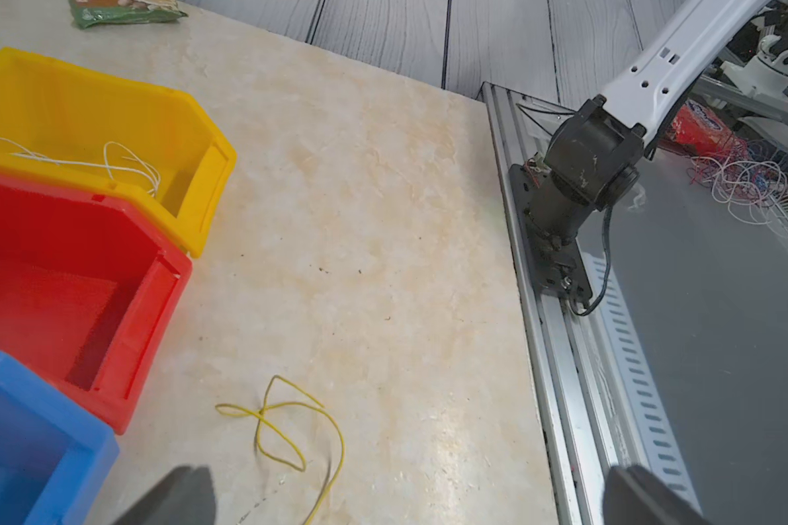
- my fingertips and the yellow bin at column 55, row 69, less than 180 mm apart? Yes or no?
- No.
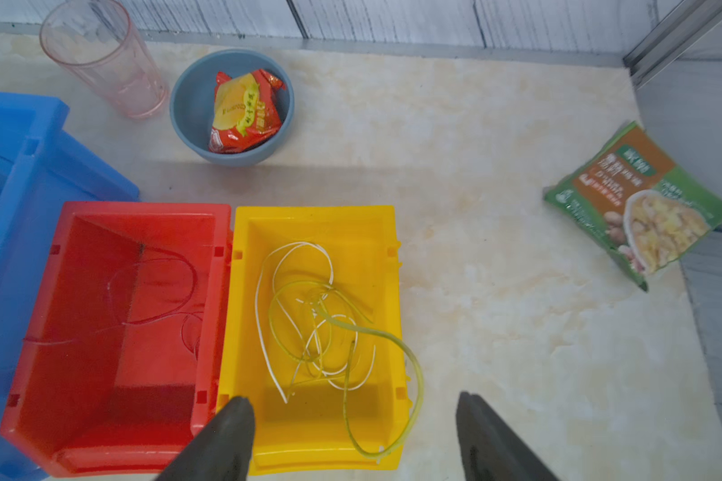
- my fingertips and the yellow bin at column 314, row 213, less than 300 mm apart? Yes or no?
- Yes.
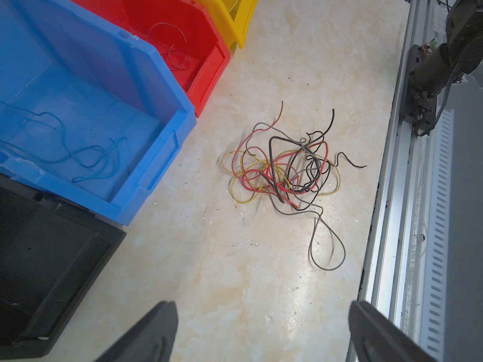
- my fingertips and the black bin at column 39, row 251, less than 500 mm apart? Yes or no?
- Yes.
